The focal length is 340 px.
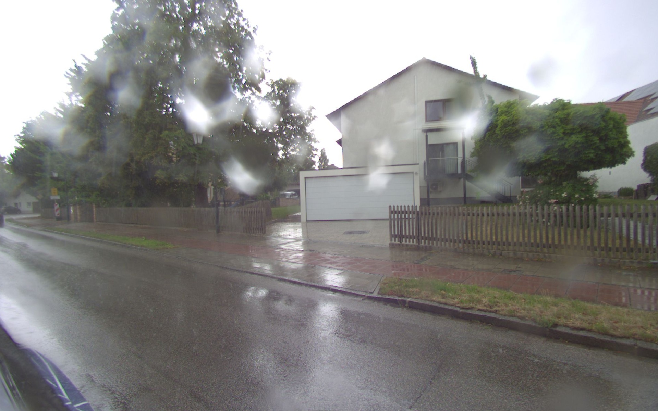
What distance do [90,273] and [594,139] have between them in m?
13.3

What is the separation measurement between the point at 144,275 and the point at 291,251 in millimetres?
16207

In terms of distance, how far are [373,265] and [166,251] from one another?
380 inches

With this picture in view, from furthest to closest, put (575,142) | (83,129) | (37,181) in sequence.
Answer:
(37,181) → (83,129) → (575,142)

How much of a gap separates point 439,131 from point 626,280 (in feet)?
49.8

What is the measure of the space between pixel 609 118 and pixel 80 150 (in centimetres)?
2618

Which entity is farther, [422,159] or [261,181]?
[261,181]

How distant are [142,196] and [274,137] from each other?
31.7 ft

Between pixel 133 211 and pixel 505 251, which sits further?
pixel 133 211

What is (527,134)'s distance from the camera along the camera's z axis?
33.2 feet

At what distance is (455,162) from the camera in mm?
21880

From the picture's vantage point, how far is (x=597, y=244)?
6550mm

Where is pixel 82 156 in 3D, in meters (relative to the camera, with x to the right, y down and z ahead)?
(-15.27, -2.94, 21.61)

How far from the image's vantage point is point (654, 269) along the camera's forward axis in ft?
19.7

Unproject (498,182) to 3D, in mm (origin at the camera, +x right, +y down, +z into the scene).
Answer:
(8909, -1106, 17494)

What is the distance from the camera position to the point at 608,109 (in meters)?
9.32

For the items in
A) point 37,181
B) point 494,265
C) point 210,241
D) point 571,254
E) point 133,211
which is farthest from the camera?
point 37,181

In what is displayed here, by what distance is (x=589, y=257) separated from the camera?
661cm

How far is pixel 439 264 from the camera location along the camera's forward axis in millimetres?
8245

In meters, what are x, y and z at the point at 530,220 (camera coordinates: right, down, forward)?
(4.38, 0.32, 7.24)

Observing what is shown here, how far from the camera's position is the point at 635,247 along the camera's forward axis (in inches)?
244

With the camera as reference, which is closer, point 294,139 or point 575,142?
point 575,142

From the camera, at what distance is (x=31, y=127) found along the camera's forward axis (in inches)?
1508
